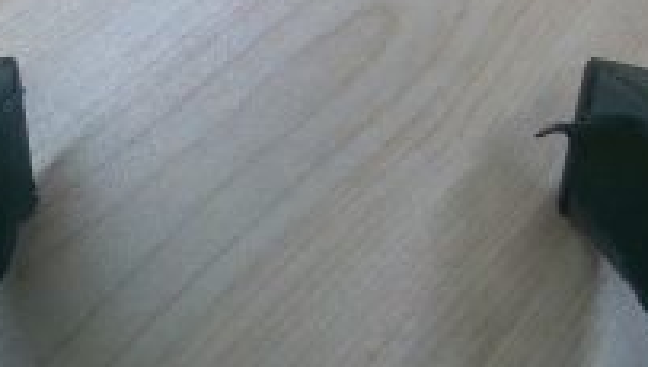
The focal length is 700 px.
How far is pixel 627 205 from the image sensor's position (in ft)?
0.264

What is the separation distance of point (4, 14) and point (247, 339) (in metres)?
0.065

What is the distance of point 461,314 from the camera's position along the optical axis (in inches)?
3.92

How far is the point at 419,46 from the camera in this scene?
113 millimetres

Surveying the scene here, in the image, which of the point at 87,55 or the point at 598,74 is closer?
the point at 598,74

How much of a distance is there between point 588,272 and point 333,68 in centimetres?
4.7

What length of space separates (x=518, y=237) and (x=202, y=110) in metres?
0.050

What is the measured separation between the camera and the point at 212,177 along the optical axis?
102mm

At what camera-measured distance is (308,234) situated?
3.97 inches

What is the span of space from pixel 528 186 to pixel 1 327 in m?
0.078

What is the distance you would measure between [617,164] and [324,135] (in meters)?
0.041

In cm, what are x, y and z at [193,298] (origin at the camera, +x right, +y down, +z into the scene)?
(-1.8, 1.6, 9.6)

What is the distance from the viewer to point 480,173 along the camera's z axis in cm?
10.7

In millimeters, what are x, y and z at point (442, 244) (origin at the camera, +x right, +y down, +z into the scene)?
(16, 8, 103)

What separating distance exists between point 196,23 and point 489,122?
4.9 centimetres

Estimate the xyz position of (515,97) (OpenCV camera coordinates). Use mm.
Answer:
(30, -14, 112)

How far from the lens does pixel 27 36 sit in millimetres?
106

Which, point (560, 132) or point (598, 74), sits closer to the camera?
point (598, 74)

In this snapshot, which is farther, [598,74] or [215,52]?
[215,52]

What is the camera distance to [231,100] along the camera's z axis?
10.6 centimetres

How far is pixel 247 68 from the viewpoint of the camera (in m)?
0.108
